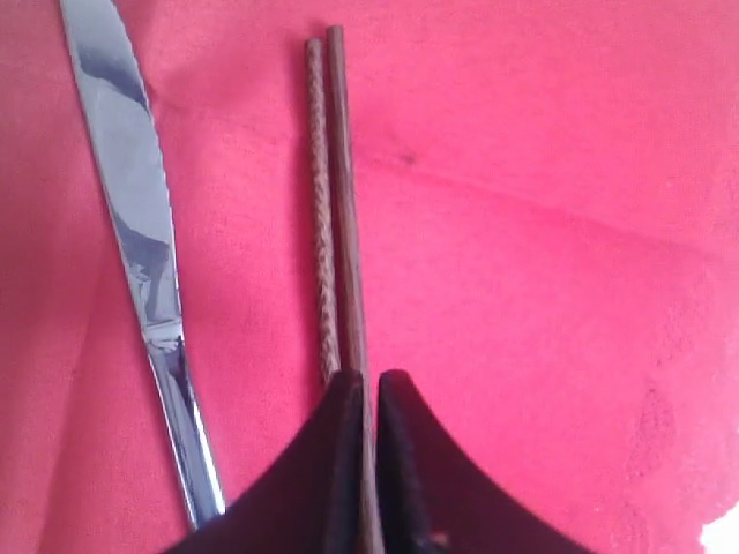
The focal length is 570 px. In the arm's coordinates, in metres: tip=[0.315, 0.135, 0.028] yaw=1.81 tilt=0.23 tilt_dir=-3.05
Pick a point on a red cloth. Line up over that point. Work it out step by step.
Red cloth: at (547, 152)
Spot straight below the gripper: (357, 349)
Gap right in the picture ≈ 0.054 m
Gap up in the picture ≈ 0.057 m
Picture right, in the arm's axes = (cos(yaw), sin(yaw)) = (cos(1.81), sin(1.81)) = (-0.237, 0.972)
Picture up, in the arm's axes = (-sin(yaw), cos(yaw)) = (-0.972, -0.237)
Move = gap right * picture right + gap up * picture up = 0.054 * (-0.237, 0.972) + 0.057 * (-0.972, -0.237) = (-0.068, 0.039) m
Target = tip + move = (0.315, 0.135) + (-0.068, 0.039) = (0.247, 0.174) m
Length of the move = sqrt((-0.068)^2 + 0.039^2) = 0.078 m
Lined up to begin with (within 0.02 m)? 0.078 >= 0.02, so no
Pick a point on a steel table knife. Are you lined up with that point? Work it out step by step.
Steel table knife: at (124, 139)
Spot straight below the gripper: (357, 349)
Gap right in the picture ≈ -0.064 m
Gap up in the picture ≈ 0.057 m
Picture right, in the arm's axes = (cos(yaw), sin(yaw)) = (cos(1.81), sin(1.81)) = (-0.237, 0.972)
Picture up, in the arm's axes = (-sin(yaw), cos(yaw)) = (-0.972, -0.237)
Move = gap right * picture right + gap up * picture up = -0.064 * (-0.237, 0.972) + 0.057 * (-0.972, -0.237) = (-0.040, -0.076) m
Target = tip + move = (0.315, 0.135) + (-0.040, -0.076) = (0.275, 0.059) m
Length of the move = sqrt((-0.040)^2 + (-0.076)^2) = 0.086 m
Lined up (within 0.02 m)? 0.086 >= 0.02, so no
